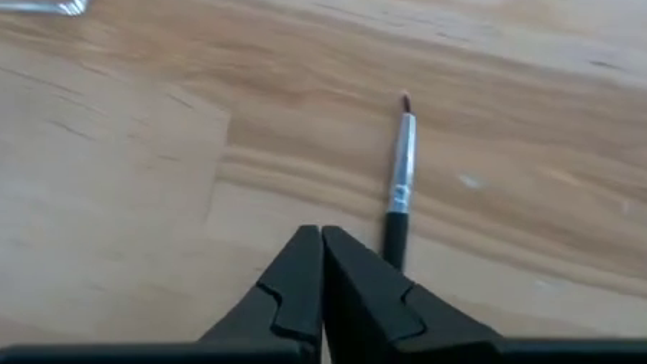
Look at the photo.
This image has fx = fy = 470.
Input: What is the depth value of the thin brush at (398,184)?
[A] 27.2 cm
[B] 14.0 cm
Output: B
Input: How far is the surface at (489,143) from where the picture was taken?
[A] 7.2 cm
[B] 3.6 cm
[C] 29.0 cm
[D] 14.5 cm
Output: D
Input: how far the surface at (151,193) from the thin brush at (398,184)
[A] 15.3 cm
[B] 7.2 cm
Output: B
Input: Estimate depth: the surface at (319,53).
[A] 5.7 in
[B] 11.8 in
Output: A
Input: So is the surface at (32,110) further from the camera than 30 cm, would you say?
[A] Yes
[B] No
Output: B
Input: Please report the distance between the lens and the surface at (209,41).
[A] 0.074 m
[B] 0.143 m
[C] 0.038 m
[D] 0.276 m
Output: B
